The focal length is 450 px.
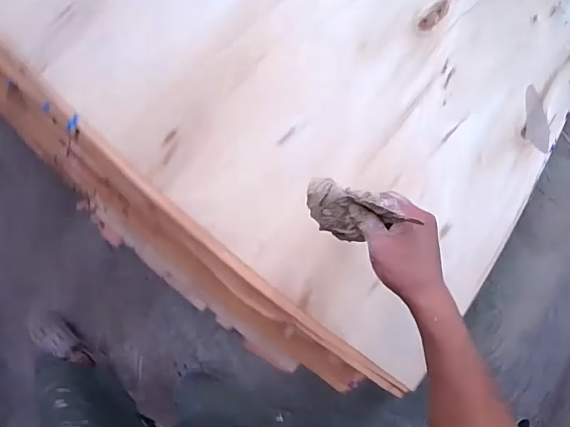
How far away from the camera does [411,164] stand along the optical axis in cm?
70.5

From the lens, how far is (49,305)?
1187 millimetres

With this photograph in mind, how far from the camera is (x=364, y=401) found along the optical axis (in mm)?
1401

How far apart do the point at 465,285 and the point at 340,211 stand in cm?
36.3

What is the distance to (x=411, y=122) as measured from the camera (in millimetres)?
713

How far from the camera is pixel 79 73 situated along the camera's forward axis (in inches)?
22.78

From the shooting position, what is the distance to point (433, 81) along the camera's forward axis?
726mm

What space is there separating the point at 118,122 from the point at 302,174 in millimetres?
284

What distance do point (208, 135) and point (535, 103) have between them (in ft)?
2.144

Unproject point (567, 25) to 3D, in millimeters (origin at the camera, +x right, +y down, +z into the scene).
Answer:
(675, -449, 836)

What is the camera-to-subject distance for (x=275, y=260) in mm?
647

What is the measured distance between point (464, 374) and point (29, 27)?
0.744 m

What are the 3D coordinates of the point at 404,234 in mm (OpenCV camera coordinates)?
(120, 22, 436)

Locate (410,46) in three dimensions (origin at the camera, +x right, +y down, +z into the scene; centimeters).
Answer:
(21.8, -29.3, 71.9)

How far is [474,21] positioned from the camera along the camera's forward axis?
762 millimetres

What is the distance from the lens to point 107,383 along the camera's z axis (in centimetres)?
76.2
